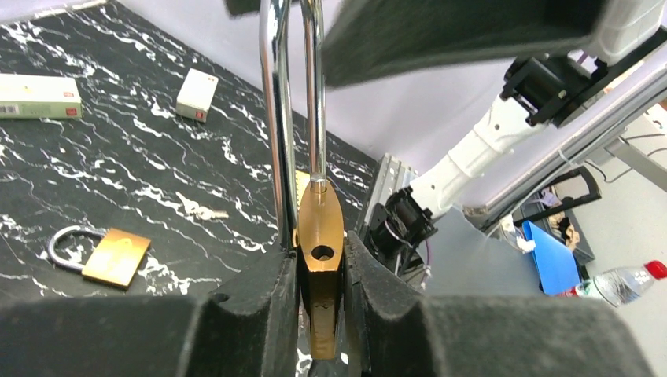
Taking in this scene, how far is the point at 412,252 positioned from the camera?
22.82 inches

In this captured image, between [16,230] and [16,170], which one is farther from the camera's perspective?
[16,170]

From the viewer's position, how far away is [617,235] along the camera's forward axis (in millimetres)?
2430

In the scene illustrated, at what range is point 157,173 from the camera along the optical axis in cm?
52.4

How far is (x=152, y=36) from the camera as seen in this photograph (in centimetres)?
74.1

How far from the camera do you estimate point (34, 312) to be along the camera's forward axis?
0.033 m

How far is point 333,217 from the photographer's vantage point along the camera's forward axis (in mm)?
126

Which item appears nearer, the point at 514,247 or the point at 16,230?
the point at 16,230

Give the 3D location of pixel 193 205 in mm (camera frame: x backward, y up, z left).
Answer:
(-515, -21, 202)

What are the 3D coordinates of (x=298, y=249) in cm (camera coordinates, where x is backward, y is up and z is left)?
(-11.9, -2.0, 1.0)

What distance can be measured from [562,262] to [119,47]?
115.6 centimetres

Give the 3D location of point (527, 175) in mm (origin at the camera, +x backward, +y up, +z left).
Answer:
(-762, 37, -451)

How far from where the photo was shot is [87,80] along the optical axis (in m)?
0.578

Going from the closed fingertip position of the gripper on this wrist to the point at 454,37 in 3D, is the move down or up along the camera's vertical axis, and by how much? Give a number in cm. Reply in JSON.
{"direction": "up", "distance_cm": 6.1}

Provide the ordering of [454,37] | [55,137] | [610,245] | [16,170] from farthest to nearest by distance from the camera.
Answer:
[610,245] → [55,137] → [16,170] → [454,37]

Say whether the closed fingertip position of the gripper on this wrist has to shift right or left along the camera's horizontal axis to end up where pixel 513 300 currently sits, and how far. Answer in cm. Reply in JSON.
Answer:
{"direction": "right", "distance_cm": 2.1}

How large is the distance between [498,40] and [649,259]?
2934mm

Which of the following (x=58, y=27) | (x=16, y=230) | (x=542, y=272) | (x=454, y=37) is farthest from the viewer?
(x=542, y=272)

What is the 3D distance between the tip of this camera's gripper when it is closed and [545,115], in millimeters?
368

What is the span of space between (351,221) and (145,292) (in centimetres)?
36.6

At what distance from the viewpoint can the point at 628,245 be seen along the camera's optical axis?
2323 mm

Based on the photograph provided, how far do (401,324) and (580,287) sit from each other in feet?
2.733

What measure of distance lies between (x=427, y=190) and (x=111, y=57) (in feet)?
2.064

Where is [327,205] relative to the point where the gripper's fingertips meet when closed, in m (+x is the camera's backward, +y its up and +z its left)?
(0.018, 0.012, -0.002)

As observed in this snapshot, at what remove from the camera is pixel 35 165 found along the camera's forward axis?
445 mm

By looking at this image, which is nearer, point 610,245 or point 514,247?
point 514,247

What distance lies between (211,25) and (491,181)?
749mm
